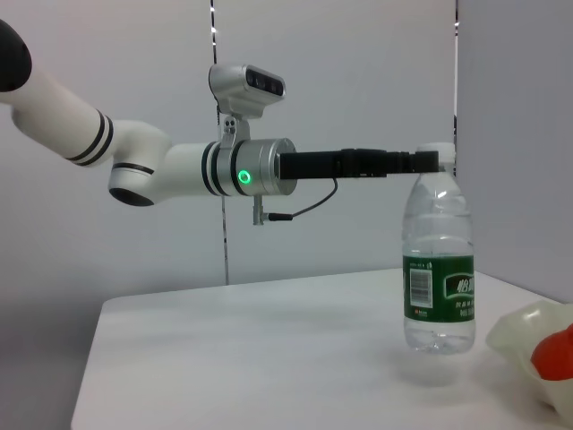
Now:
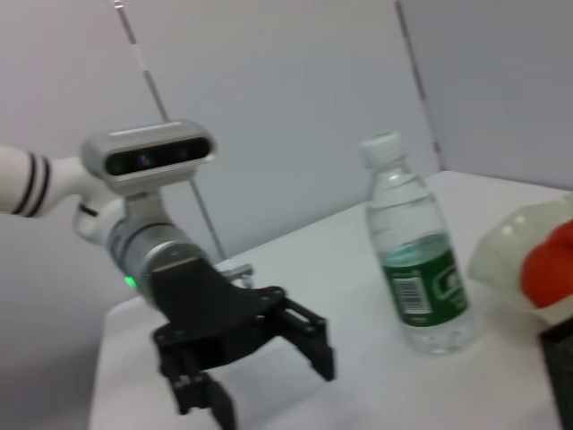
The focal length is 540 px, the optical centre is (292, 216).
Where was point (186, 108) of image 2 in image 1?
hidden
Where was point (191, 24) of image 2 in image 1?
[272, 63]
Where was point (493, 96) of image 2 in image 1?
[524, 206]
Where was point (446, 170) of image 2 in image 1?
hidden
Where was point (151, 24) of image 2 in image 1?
[238, 52]
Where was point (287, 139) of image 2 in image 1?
[323, 190]
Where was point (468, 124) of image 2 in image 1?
[492, 227]
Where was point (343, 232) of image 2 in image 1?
[352, 288]
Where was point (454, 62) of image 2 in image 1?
[494, 167]
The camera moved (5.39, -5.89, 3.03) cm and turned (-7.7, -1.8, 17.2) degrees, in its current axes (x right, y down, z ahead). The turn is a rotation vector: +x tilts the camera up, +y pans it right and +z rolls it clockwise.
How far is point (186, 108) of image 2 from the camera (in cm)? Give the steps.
Match in image 1: hidden, so can't triangulate
Depth: about 82.3 cm
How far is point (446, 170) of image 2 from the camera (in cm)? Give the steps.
Match in image 1: hidden, so can't triangulate
Depth: about 92.4 cm
